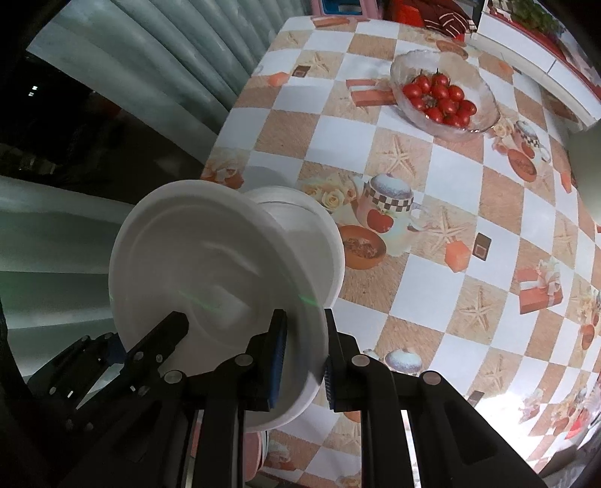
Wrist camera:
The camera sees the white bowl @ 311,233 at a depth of 0.184 meters.
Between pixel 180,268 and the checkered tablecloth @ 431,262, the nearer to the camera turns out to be pixel 180,268.
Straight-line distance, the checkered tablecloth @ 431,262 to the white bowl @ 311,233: 0.119 meters.
